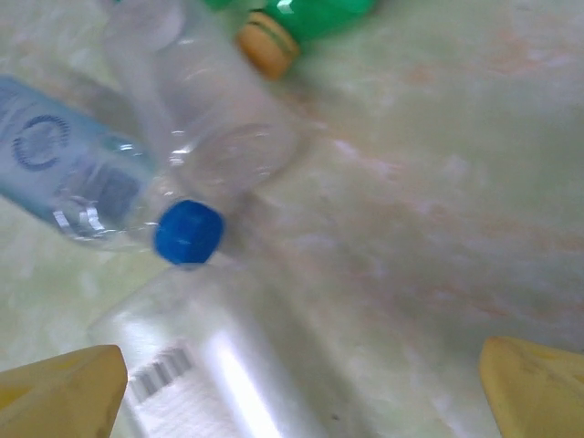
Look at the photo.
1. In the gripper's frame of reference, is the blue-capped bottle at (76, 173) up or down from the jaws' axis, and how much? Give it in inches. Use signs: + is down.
-0.9
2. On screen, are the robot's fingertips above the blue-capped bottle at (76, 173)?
No
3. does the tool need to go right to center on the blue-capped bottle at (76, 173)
No
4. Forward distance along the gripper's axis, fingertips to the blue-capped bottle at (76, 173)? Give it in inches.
3.3
